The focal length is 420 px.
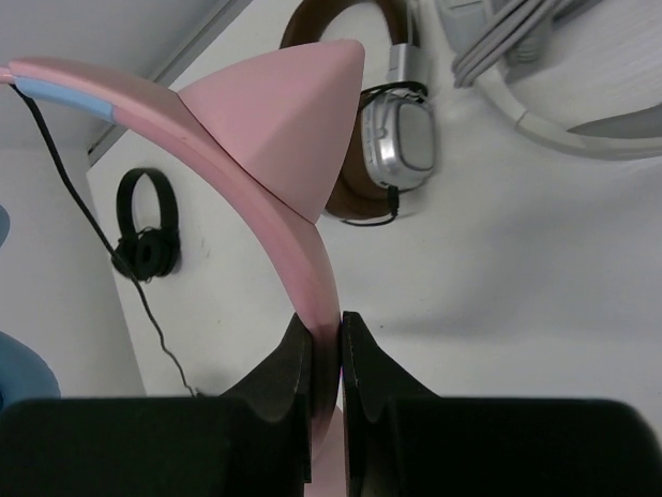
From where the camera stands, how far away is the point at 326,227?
42.0cm

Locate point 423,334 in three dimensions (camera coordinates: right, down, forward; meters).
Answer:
(0.080, 0.075, 0.363)

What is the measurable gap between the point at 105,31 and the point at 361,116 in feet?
1.35

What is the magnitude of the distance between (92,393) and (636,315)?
36.50 inches

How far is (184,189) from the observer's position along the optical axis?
58.9 centimetres

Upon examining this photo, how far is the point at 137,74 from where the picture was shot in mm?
617

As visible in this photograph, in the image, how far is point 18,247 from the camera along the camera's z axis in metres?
0.80

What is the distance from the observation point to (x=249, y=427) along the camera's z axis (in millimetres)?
42

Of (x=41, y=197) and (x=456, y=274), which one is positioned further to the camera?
(x=41, y=197)

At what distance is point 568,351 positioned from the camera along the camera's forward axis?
285 mm

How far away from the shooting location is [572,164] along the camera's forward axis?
26.5 centimetres

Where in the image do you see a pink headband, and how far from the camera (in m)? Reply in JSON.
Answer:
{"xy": [275, 198], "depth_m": 0.107}

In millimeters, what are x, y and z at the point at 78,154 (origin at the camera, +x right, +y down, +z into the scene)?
(-497, -185, 833)

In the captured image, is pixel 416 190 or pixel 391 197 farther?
pixel 416 190

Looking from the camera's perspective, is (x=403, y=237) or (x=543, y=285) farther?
(x=403, y=237)

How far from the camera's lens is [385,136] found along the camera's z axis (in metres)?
0.28

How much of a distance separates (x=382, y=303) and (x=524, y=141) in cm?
18.1
